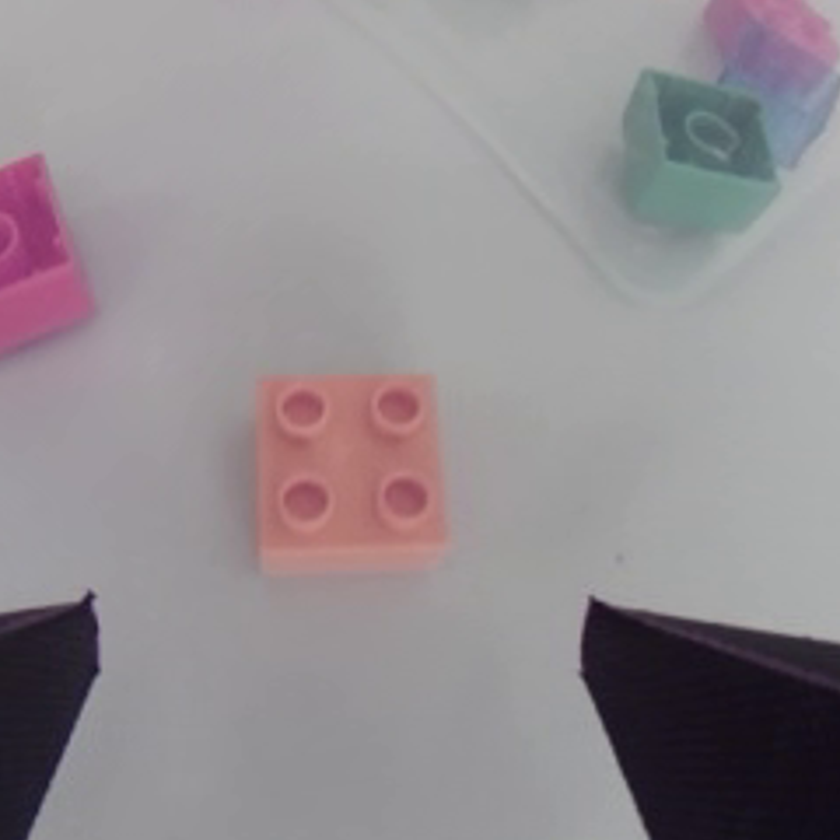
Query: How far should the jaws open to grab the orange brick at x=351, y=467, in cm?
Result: 3.0 cm
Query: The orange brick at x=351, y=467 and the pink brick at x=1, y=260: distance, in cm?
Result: 7.7 cm
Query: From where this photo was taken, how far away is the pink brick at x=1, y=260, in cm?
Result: 14.0 cm
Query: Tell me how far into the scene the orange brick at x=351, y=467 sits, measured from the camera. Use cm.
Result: 13.1 cm
